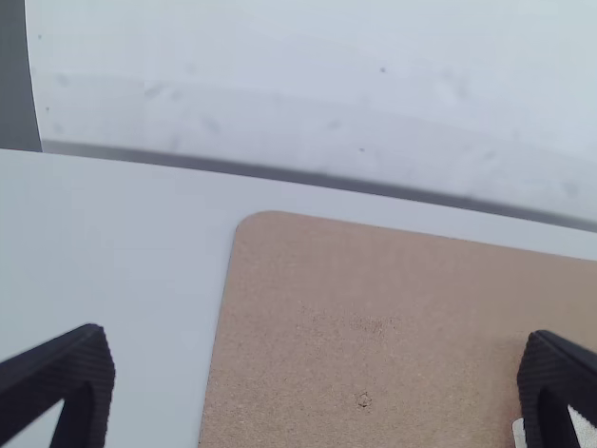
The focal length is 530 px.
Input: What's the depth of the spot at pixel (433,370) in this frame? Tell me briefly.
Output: Somewhere near 40.9 cm.
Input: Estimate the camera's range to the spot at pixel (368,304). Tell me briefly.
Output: Roughly 44.7 cm.
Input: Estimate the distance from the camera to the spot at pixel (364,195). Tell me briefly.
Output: About 54.2 cm.
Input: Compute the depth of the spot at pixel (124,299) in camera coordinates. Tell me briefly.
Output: Approximately 41.5 cm.
